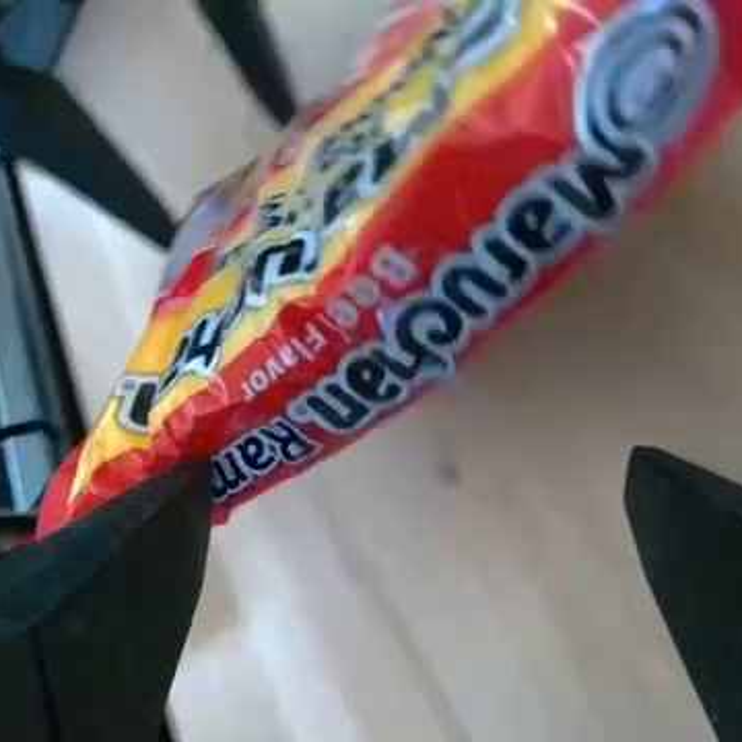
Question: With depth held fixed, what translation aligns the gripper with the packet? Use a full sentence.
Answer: The planar move that aligns the end effector with the packet is 0.3 in to the right and 2.2 in up.

